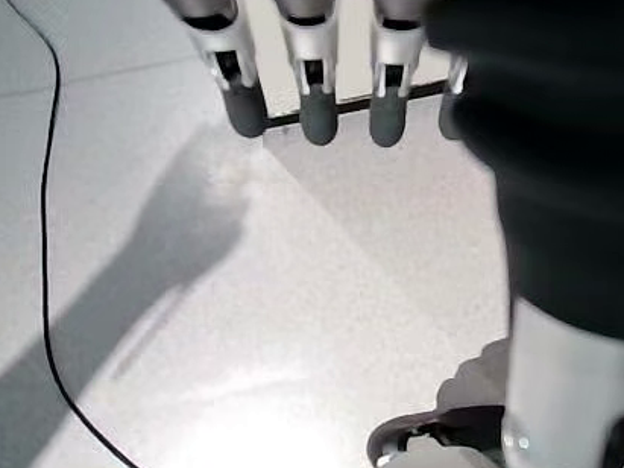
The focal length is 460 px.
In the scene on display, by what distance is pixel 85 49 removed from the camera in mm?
772

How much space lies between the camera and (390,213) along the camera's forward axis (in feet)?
1.832

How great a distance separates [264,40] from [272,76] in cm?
4.3

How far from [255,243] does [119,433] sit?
0.881 ft

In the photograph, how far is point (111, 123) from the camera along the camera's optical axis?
0.705 meters

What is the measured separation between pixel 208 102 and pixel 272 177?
0.501ft

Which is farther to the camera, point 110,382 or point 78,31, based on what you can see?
point 78,31

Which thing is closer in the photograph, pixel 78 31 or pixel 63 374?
pixel 63 374

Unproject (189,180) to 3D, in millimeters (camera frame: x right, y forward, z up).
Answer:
(-159, 644, 67)

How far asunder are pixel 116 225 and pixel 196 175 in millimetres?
122

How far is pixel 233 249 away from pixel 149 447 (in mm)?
245

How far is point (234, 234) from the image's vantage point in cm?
59.6

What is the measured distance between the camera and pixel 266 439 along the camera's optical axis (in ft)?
1.589

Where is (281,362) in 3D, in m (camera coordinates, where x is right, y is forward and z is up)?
(-0.034, 0.513, -0.145)

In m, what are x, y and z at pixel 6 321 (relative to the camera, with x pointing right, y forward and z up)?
(-0.385, 0.625, -0.115)

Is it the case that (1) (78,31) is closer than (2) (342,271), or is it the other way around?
(2) (342,271)

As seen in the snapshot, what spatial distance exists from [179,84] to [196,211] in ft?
0.665

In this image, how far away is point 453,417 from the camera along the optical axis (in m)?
0.437

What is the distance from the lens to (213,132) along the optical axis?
0.664 metres

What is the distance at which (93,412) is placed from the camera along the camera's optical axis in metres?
0.549

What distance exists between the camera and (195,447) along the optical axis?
501 millimetres
